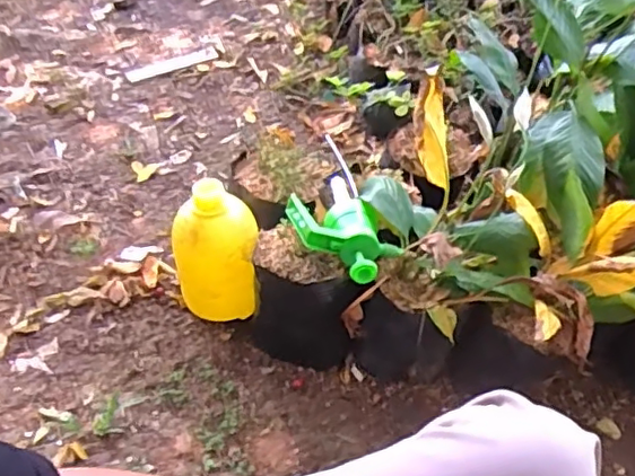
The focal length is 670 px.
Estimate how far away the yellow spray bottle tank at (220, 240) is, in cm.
101.8
